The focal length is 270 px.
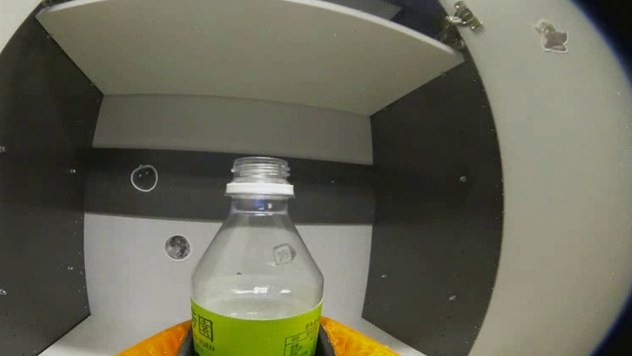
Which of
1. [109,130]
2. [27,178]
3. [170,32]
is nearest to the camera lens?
[27,178]

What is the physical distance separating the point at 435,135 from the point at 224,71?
0.933ft

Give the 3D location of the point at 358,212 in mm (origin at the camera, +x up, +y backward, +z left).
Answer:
(-62, -434, -72)

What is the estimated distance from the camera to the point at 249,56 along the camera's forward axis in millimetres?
285

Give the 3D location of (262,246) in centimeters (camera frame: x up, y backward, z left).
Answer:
(-3.1, -10.2, 2.1)

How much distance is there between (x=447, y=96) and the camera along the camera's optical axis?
29.7cm

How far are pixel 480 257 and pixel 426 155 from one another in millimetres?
163

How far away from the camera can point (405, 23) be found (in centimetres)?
34.3

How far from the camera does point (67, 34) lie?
0.15m

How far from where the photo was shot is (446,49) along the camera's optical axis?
259mm

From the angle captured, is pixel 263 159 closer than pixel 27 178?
Yes

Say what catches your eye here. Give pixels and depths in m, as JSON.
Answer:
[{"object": "open cabinet", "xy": [443, 247], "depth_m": 0.288}, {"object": "bottle", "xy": [257, 314], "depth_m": 0.085}]

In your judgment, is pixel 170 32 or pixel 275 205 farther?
pixel 170 32

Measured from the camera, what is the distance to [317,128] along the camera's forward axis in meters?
0.43

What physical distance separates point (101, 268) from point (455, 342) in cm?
48.3

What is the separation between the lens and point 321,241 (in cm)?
40.5

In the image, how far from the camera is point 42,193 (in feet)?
0.56

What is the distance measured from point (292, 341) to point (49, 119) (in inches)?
12.68
